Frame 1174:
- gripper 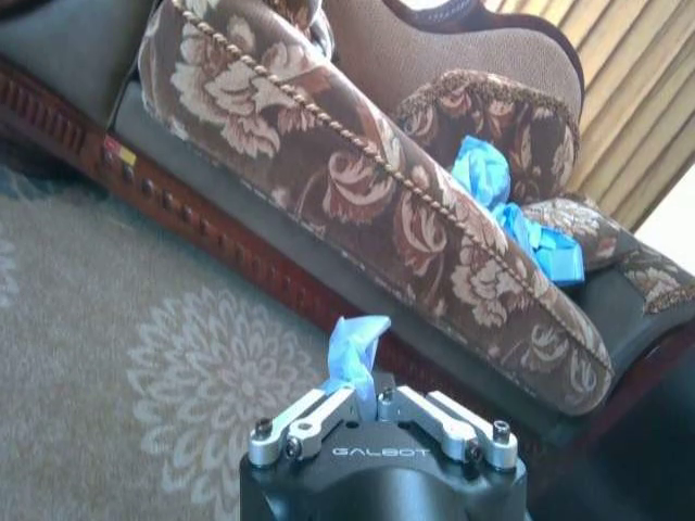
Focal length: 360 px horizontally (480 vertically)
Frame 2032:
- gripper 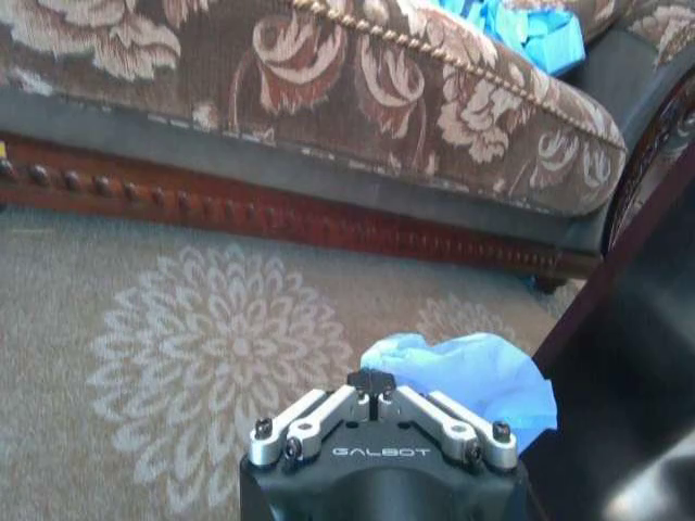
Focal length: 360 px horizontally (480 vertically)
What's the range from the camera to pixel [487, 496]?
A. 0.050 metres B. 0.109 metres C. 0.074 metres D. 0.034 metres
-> B
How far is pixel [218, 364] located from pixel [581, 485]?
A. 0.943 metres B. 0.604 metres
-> B
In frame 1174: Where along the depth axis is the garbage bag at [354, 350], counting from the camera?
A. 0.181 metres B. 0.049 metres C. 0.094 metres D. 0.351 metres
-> A
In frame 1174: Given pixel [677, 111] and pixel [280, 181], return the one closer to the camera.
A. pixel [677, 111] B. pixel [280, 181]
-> B
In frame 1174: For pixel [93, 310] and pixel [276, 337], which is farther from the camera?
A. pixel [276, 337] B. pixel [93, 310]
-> A
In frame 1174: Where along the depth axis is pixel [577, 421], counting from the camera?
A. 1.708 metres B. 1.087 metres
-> B
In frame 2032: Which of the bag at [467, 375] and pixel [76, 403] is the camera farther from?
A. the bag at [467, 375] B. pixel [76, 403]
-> B
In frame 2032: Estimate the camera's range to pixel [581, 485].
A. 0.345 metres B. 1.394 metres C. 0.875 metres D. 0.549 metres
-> D
